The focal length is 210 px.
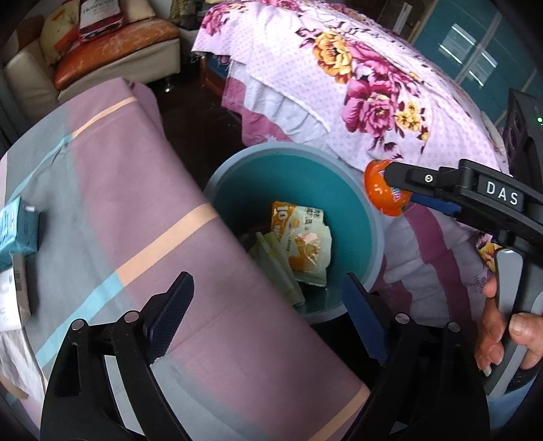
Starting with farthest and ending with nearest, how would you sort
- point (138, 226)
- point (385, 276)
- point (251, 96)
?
point (251, 96)
point (385, 276)
point (138, 226)

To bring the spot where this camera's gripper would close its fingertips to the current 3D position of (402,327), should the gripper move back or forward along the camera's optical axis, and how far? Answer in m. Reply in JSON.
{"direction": "back", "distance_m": 0.070}

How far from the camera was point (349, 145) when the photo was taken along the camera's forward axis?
33.8 centimetres

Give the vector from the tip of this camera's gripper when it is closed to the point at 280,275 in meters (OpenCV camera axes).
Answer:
(0.020, 0.043, 0.158)

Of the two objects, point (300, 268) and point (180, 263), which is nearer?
point (180, 263)

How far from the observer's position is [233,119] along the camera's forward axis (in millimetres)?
912

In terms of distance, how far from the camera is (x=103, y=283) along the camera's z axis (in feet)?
0.396

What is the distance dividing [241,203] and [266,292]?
0.206 metres

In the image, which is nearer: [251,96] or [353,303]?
[353,303]

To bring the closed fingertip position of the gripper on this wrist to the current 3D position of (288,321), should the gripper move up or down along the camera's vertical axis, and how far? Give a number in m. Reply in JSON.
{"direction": "down", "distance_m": 0.039}

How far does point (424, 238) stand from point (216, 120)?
3.153 feet

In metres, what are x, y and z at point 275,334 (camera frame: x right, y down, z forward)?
(0.007, 0.082, 0.135)

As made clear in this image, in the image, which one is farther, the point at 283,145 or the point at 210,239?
the point at 283,145

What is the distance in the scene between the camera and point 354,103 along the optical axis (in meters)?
0.282

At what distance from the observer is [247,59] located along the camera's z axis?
39.9 centimetres

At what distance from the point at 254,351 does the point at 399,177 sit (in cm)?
16.1

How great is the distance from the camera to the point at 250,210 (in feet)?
1.228

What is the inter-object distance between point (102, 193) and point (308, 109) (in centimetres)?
39.2

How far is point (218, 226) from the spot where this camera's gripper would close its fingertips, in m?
0.057

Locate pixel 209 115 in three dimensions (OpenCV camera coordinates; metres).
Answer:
(-0.281, -0.528, 0.925)

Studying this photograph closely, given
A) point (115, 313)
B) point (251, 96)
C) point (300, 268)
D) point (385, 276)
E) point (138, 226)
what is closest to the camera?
point (115, 313)

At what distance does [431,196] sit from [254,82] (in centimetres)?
46.3

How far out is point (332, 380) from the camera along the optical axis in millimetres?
126

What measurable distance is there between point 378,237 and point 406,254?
177 mm

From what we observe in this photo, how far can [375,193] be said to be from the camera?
0.144 meters

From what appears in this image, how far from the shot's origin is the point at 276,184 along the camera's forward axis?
341mm

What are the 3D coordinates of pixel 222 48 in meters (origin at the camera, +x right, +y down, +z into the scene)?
(-0.120, -0.483, 0.425)
